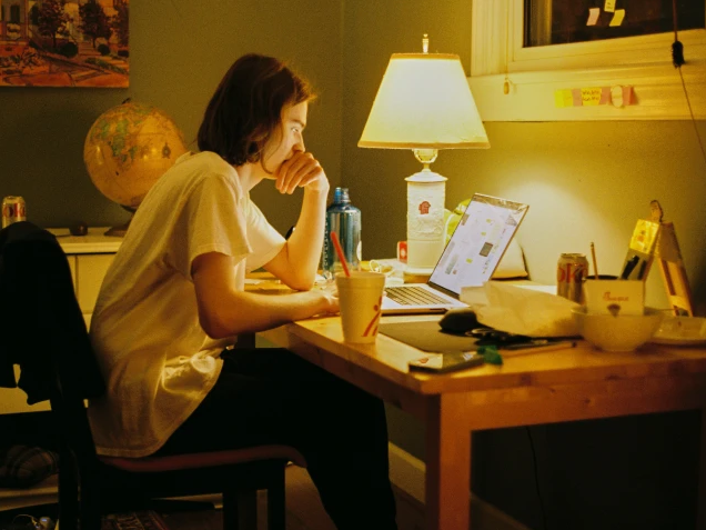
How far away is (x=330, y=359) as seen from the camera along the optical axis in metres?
1.92

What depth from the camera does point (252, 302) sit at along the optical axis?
194 cm

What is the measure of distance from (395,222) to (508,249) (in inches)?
33.4

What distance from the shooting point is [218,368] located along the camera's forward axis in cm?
198

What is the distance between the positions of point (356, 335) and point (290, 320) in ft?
0.78

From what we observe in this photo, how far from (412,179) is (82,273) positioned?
1.05m

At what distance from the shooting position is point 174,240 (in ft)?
6.38

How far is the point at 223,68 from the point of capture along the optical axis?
3561mm

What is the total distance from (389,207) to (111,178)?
93cm

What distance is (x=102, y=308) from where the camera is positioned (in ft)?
6.56

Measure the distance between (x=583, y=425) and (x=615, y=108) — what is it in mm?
738

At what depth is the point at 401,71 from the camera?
2556mm

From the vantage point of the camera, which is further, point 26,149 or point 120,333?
point 26,149

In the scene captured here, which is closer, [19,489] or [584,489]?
[584,489]

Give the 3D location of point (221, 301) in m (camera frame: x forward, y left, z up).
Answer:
(1.90, 0.25, -0.07)

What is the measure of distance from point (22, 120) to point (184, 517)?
1396 mm

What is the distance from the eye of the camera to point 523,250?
2617mm

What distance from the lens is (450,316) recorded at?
1941 millimetres

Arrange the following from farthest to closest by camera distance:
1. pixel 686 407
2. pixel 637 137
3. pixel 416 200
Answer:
pixel 416 200 → pixel 637 137 → pixel 686 407

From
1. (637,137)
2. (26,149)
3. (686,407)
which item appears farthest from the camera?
(26,149)

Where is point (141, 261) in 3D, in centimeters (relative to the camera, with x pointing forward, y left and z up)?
(199, 42, 1)

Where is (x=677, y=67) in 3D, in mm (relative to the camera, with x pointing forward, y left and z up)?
(2042, -649, 395)

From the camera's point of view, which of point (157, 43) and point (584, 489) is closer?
point (584, 489)
